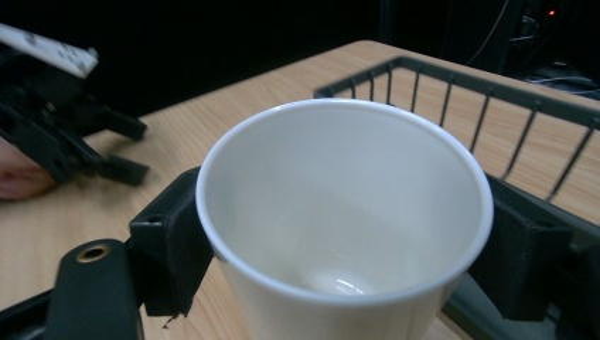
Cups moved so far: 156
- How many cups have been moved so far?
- So far, 156 cups have been moved.
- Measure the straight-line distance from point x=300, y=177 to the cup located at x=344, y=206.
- Around 0.023 m, point to point.
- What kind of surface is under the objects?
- It is a light brown tabletop with a wood grain look.
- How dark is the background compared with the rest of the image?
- The background is mostly black, while the foreground is moderately lit.
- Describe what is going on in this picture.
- A plain white cup is held between the dark jaws of a gripper, with its open top facing the camera. Behind it is a dark wire basket, and at the left another black gripper-like device appears with part of a hand near it.
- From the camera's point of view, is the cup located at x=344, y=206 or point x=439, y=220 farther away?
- The cup located at x=344, y=206 is further away.
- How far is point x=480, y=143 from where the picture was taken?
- Estimated at 0.312 m.
